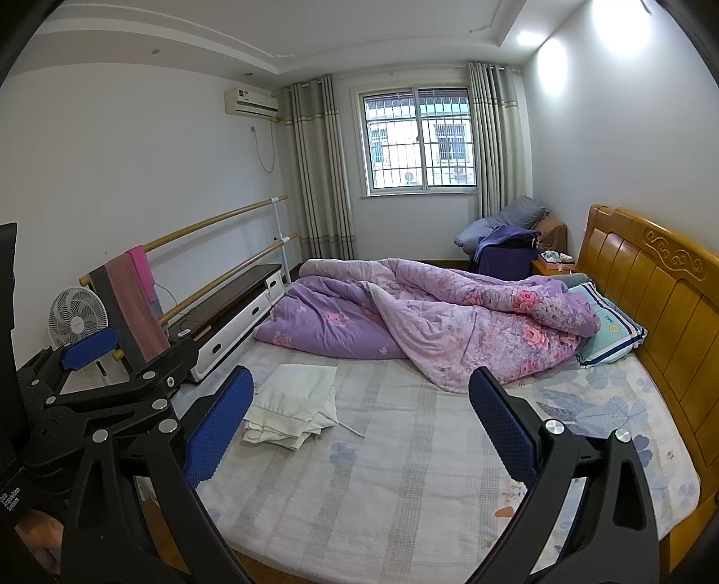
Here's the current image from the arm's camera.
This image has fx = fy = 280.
Any idea how far pixel (504, 269) is from pixel (482, 310) in feet? Answer in JSON.

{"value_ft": 4.0}

How much distance separates the camera from pixel (153, 264) in feet? Answer in JSON.

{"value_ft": 5.4}

Depth of pixel (356, 322) minus depth of pixel (375, 482) in feet? Answer in JSON.

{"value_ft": 2.1}

Tell me the distance from the viewpoint to pixel (531, 268). (Unit: feet) Answer in JSON.

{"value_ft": 6.7}

Need the farther of pixel (211, 112) and pixel (482, 310) from the camera. Answer in JSON.

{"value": "pixel (211, 112)"}

